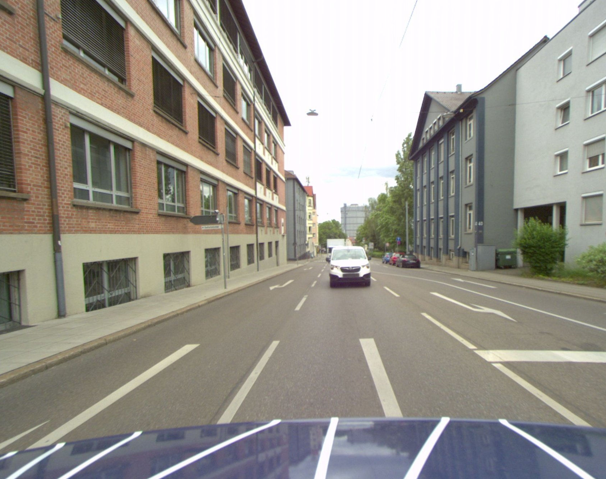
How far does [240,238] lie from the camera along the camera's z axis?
22.6m

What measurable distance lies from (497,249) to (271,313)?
20.5m

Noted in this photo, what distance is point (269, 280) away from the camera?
67.0 ft

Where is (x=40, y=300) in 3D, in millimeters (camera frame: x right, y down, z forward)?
(-5613, 1331, 7696)

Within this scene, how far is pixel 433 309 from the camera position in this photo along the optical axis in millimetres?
8713

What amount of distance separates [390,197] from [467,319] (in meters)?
57.5

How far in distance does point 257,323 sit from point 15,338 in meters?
4.63

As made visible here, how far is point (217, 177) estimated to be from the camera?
1863cm

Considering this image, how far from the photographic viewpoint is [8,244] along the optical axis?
7082mm

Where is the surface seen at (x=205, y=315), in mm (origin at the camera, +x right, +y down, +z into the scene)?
(-2705, 2181, 9556)

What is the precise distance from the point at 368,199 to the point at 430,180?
40230 mm

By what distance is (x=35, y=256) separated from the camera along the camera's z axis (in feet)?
25.1

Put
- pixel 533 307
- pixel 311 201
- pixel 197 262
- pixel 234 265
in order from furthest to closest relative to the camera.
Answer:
pixel 311 201
pixel 234 265
pixel 197 262
pixel 533 307

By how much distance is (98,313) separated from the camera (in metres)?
9.88

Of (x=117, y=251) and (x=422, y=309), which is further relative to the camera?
(x=117, y=251)

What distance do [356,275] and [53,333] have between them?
32.5ft

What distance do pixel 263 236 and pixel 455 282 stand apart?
17378mm

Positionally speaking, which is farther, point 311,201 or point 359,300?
point 311,201

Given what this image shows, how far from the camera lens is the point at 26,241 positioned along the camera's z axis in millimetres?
7445

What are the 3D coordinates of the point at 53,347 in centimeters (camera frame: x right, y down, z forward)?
(-441, 195, 629)

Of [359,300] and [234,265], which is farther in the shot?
[234,265]

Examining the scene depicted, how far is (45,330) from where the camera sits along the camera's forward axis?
756 centimetres

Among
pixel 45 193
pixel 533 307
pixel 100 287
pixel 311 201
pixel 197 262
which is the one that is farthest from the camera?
pixel 311 201
